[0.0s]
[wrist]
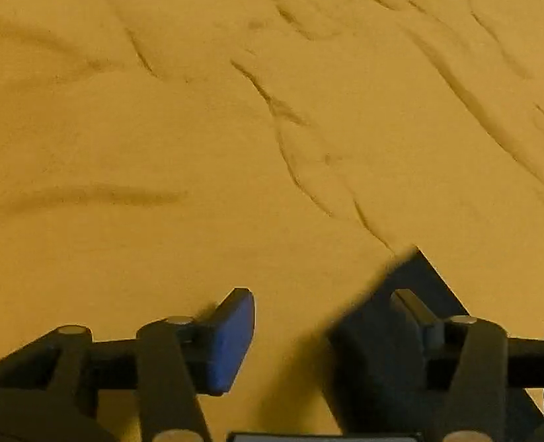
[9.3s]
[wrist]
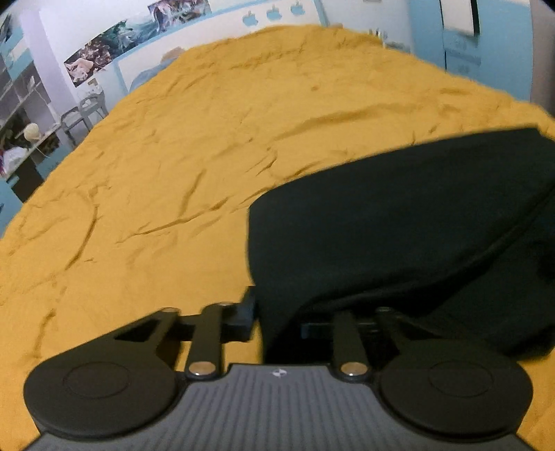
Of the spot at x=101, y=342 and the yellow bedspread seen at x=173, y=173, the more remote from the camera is the yellow bedspread seen at x=173, y=173.
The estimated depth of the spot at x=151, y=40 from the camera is 130.3 centimeters.
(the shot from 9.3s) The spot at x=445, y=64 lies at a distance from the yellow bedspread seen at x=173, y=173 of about 213.2 centimeters.
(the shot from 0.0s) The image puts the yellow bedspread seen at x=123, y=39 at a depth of 20.8 centimeters.
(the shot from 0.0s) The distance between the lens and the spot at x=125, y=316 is 15.7 centimeters.
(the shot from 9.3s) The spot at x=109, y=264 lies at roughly 28.4 centimeters from the camera.
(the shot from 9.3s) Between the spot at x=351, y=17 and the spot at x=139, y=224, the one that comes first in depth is the spot at x=139, y=224.
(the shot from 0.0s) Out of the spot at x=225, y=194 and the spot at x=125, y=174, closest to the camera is the spot at x=125, y=174.
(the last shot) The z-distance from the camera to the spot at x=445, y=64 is 137.8 centimeters.
